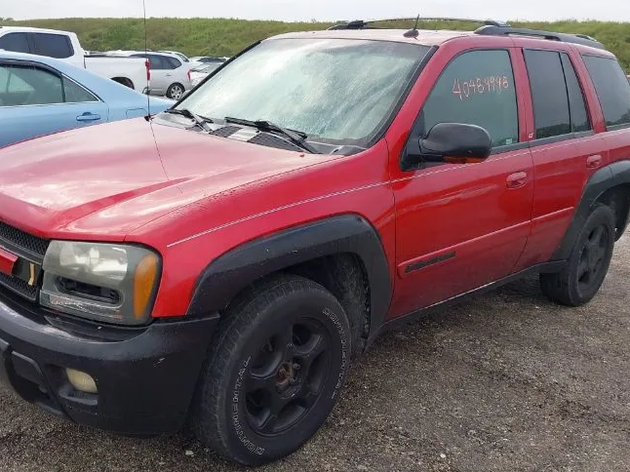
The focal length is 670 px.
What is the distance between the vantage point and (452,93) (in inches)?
128

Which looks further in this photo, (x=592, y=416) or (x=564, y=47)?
(x=564, y=47)

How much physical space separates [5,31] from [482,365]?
10.8m

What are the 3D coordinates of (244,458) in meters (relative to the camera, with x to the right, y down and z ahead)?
(-0.27, 0.84, 2.51)

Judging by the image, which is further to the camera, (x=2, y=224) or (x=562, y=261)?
(x=562, y=261)

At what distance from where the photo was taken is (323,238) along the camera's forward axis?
2539mm

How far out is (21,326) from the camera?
87.9 inches

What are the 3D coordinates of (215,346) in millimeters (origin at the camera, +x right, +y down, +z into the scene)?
(-350, 387, 2322)

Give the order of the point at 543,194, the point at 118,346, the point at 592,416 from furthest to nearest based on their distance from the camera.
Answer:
the point at 543,194 → the point at 592,416 → the point at 118,346

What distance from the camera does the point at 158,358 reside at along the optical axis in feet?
7.02

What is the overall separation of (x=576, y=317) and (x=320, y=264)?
2432mm

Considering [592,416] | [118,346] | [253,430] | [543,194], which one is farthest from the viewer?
[543,194]

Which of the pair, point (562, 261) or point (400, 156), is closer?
point (400, 156)

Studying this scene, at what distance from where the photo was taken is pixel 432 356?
3.71m

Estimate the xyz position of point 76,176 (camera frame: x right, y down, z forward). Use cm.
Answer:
(-93, -23, 258)

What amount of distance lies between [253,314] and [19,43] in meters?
11.1

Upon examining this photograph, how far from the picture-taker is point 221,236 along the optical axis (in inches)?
88.6

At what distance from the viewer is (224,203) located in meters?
2.31

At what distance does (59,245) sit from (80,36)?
60983 mm

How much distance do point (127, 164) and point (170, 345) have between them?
0.89 metres

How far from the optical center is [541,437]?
2986 mm

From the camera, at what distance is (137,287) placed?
6.92 feet

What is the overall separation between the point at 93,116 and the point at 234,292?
427 centimetres
